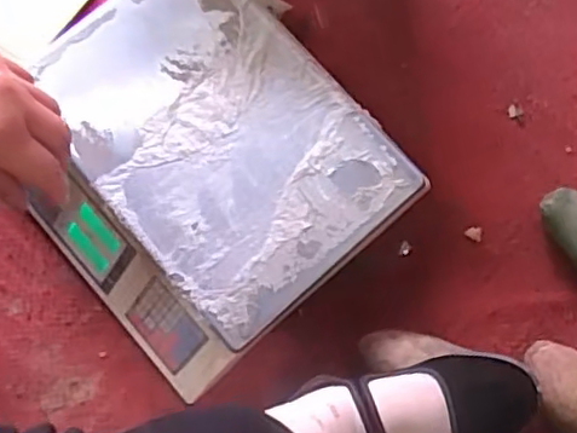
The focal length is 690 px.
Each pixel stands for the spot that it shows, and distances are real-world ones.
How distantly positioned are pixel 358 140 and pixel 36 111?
1.094 ft

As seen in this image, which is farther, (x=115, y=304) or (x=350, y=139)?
(x=115, y=304)

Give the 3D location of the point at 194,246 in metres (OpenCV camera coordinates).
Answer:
(-0.083, 0.026, 0.623)

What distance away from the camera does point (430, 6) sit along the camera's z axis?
77.7cm

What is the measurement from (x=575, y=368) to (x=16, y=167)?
1.686 feet

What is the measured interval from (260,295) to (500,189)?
0.287 meters

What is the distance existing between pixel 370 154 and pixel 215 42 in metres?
0.183

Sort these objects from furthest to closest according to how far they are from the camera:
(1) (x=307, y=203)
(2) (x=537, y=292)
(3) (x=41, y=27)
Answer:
(3) (x=41, y=27) → (2) (x=537, y=292) → (1) (x=307, y=203)

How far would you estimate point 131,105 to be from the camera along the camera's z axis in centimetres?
65.5

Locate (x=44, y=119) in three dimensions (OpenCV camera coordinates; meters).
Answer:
(-0.129, -0.052, 0.377)

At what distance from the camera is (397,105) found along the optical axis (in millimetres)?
743

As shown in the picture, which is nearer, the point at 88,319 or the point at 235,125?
the point at 235,125

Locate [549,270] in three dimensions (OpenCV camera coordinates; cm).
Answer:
(27.0, 5.6, 70.2)

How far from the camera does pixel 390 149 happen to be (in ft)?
2.079

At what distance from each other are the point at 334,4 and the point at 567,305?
0.413 meters

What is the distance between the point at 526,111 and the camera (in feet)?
2.453

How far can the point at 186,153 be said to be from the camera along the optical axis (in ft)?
2.112

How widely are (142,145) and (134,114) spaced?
0.102 feet

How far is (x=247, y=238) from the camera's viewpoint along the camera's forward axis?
2.044 feet

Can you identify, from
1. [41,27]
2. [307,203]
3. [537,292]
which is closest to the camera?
[307,203]

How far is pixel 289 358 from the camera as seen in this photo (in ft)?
2.390

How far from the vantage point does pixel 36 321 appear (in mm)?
722
